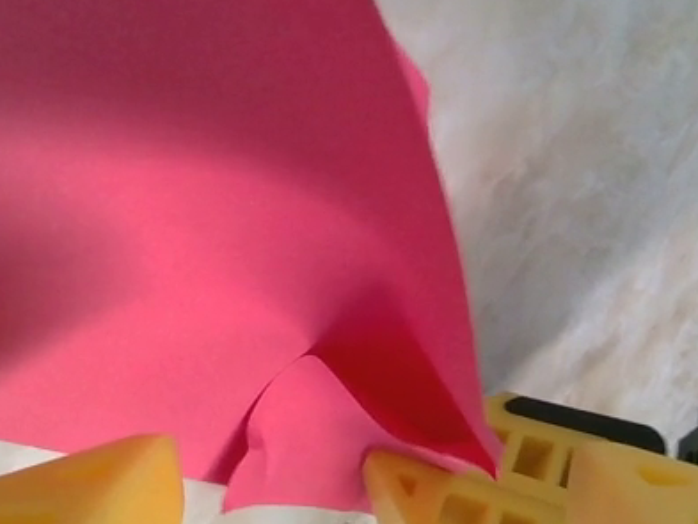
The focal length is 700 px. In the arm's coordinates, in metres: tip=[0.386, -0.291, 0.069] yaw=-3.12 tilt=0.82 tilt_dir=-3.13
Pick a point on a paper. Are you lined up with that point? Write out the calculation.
Paper: pixel (126, 192)
Spot straight below the gripper: (178, 327)
Error right in the image ≈ -0.005 m
Error up in the image ≈ 0.027 m
Image right, in the arm's axes = (cos(yaw), sin(yaw)) = (cos(-3.12), sin(-3.12)) = (-1.000, -0.022)
Image up, in the arm's axes = (-sin(yaw), cos(yaw)) = (0.022, -1.000)
Move = error right · image right + error up · image up = -0.005 · (-1.000, -0.022) + 0.027 · (0.022, -1.000) = (0.006, -0.027) m
New position = tip + move = (0.386, -0.291) + (0.006, -0.027) = (0.392, -0.318) m
Distance to move = √(0.006² + (-0.027)²) = 0.028 m
Lined up (within 0.02 m)? 0.028 ≥ 0.02, so no
